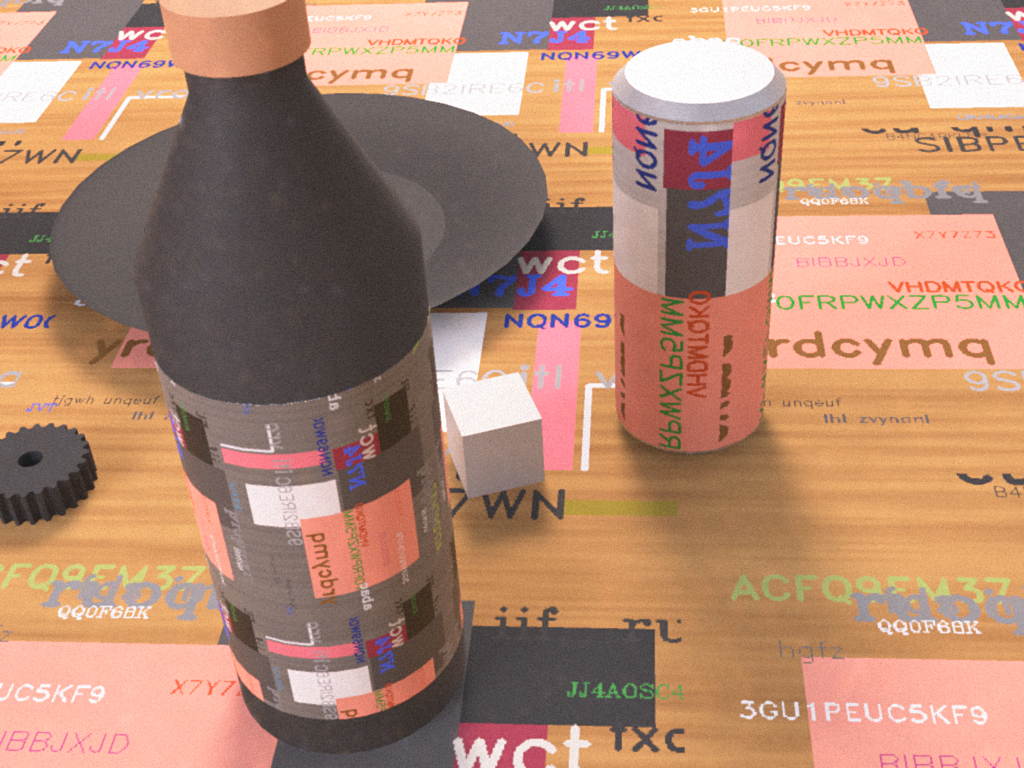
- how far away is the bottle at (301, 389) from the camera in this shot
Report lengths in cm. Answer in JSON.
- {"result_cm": 31}
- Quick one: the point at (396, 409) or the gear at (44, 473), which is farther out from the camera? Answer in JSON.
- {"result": "gear at (44, 473)"}
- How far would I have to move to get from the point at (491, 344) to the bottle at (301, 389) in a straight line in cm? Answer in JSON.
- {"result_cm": 24}
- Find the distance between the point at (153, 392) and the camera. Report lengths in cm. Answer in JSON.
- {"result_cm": 53}
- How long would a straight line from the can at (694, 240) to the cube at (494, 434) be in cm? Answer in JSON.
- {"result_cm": 9}
